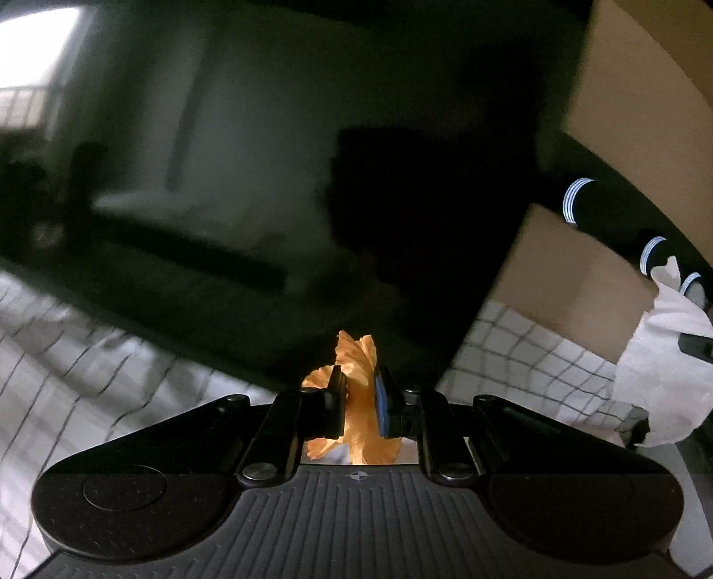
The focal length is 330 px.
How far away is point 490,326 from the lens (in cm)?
41.0

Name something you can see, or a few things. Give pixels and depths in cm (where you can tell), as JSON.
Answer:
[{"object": "orange cloth", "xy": [356, 369], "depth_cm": 13.0}, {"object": "white cloth", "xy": [664, 356]}, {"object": "cardboard box", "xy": [570, 280], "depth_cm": 36.8}]

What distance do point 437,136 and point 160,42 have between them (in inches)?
8.62

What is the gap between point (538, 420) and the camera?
0.236 ft

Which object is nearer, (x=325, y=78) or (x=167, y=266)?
(x=325, y=78)

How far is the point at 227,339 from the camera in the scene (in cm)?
26.6

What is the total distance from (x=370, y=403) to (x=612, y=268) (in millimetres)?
412

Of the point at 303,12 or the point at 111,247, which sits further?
the point at 111,247

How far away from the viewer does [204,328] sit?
26.3cm

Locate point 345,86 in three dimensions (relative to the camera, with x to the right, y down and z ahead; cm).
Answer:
(-0.8, -13.0, 17.9)

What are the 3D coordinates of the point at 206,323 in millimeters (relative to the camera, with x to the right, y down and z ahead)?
(-129, 25, 262)

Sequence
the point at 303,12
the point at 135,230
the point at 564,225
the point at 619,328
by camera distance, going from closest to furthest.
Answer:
the point at 303,12 < the point at 135,230 < the point at 564,225 < the point at 619,328

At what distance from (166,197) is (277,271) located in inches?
4.21

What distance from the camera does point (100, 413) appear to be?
215 mm

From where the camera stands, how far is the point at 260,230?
225 millimetres

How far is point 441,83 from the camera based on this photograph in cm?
17.3

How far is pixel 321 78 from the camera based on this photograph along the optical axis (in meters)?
0.177

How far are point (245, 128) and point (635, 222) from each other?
1.434 feet
